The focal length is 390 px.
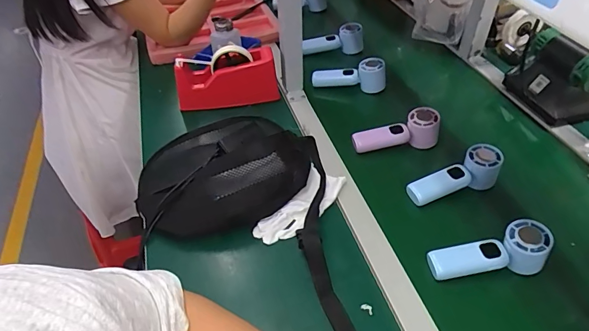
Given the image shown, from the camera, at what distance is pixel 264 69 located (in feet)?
2.506

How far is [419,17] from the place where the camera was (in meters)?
0.985

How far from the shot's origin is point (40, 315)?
248 mm

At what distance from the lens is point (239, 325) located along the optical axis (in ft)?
1.327

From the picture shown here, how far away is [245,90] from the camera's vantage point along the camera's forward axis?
2.560ft

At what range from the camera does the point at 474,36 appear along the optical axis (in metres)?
0.872

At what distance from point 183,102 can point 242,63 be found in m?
0.139

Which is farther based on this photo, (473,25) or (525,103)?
(473,25)

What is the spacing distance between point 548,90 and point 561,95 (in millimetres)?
31

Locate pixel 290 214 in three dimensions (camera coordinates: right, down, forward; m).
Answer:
(-0.006, 0.073, 0.593)

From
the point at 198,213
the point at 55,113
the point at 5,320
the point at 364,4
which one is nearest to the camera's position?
the point at 5,320

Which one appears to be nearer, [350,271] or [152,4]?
[350,271]

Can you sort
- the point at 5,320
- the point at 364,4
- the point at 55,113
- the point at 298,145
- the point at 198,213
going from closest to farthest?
the point at 5,320
the point at 198,213
the point at 298,145
the point at 55,113
the point at 364,4

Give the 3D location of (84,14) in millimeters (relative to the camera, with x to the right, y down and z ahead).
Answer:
(-422, -303, 791)

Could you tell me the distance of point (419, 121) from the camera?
689 millimetres

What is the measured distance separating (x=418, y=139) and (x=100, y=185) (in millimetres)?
821

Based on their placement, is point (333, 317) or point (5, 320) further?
point (333, 317)

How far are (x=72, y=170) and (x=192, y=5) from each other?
53.1 centimetres

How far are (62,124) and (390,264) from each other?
2.800 feet

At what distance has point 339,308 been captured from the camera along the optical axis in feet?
1.677

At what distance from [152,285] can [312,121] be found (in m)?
0.493

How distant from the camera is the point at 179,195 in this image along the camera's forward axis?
601 mm

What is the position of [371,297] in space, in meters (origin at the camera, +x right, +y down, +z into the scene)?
(0.098, 0.168, 0.501)
